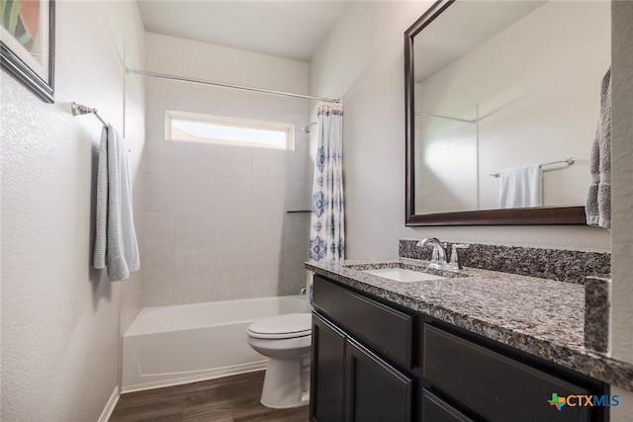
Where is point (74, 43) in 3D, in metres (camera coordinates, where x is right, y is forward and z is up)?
(-0.96, 1.22, 0.66)

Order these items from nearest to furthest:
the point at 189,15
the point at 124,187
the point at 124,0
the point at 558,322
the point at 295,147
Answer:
the point at 558,322 < the point at 124,187 < the point at 124,0 < the point at 189,15 < the point at 295,147

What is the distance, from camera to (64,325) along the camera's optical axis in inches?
44.6

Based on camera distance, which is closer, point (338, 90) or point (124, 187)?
point (124, 187)

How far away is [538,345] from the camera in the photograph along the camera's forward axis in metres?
0.48

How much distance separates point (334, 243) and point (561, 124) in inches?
59.0

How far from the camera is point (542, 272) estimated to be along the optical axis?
1.00 meters

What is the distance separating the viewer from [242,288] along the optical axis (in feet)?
9.41

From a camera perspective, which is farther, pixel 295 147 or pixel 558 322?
pixel 295 147

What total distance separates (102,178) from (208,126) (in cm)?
164

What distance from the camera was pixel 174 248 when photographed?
8.79 feet

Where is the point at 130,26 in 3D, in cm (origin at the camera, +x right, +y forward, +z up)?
(-129, 212, 128)

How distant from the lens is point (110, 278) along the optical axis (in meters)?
1.45

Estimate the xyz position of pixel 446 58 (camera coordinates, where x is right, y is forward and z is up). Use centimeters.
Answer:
(63, 150, 74)

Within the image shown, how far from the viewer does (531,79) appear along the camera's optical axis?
112 cm

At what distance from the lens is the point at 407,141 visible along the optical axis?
1658mm

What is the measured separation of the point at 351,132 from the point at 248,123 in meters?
1.21

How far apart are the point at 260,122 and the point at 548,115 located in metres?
2.41

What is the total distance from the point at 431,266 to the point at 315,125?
1.97 m

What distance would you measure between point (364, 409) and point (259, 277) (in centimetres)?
206

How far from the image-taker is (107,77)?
5.44 feet

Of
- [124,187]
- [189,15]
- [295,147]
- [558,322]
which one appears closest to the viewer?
[558,322]

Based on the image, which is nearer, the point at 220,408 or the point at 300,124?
the point at 220,408
